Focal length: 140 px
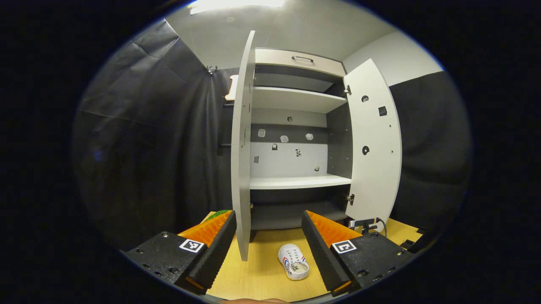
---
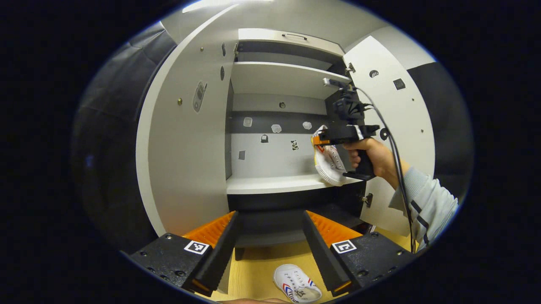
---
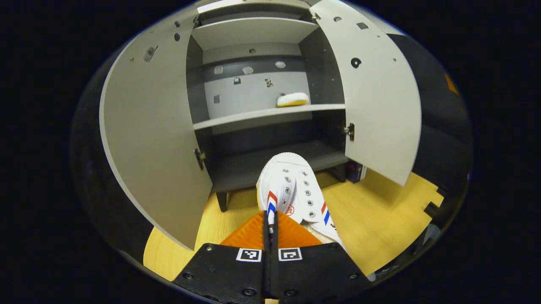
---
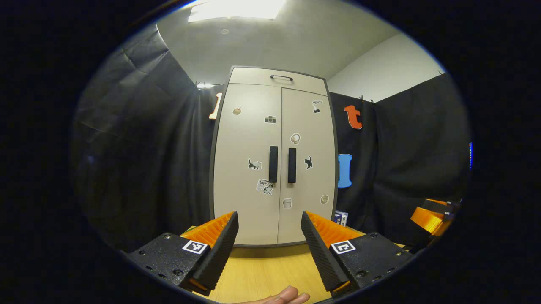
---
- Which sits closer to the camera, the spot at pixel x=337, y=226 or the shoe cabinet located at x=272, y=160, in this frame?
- I'd say the spot at pixel x=337, y=226.
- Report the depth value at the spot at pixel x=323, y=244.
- Estimated at 7.2 centimeters.
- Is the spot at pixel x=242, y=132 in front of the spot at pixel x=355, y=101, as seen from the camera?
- yes
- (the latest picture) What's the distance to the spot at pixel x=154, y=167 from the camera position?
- That's 56.2 centimeters.
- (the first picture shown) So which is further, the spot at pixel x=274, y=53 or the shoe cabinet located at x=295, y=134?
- My answer is the shoe cabinet located at x=295, y=134.
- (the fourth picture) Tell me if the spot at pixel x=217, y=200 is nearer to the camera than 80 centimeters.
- yes
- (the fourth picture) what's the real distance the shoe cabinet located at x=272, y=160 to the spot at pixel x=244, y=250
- It's about 52.0 centimeters.
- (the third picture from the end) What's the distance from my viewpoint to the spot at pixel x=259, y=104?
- Looks like 60.0 centimeters.
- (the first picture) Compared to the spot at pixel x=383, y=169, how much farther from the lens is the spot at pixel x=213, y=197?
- 58.7 centimeters.
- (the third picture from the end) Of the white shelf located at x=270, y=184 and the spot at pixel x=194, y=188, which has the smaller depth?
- the spot at pixel x=194, y=188
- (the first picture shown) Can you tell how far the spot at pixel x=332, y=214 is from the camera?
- 53.5 centimeters.
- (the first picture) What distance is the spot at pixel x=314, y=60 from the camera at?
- About 55.0 centimeters from the camera.
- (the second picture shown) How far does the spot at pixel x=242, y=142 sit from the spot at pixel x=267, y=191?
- Around 33.2 centimeters, point to point.
